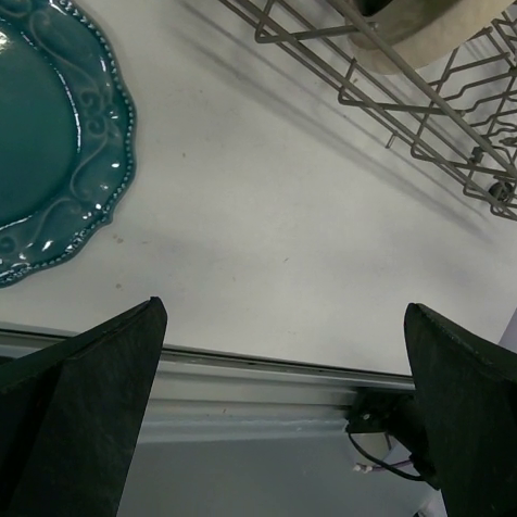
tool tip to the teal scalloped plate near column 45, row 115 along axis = 16.0 centimetres
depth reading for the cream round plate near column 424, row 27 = 20.7 centimetres
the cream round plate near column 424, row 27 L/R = right
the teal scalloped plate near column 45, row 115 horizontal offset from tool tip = left by 16.0 centimetres
